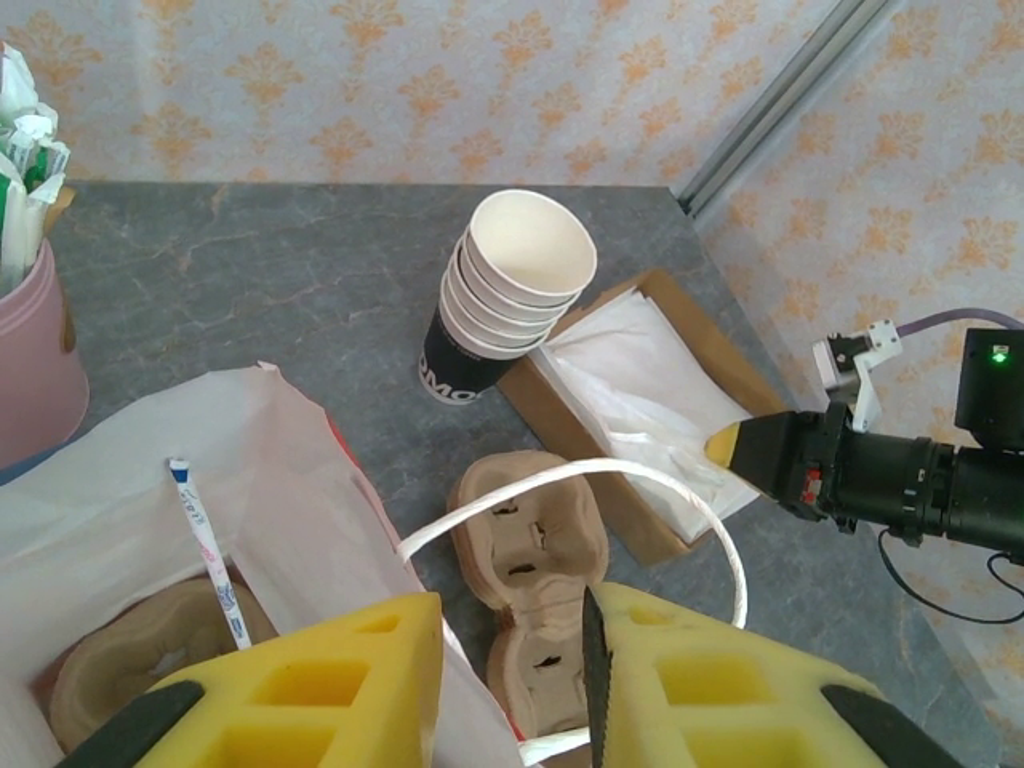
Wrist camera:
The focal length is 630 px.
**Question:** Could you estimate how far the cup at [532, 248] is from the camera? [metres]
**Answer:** 0.446 metres

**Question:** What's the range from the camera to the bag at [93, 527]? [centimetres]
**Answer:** 20.0 centimetres

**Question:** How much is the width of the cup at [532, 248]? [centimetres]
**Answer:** 8.6 centimetres

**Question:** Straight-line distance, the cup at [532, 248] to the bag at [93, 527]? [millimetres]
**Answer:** 322 millimetres

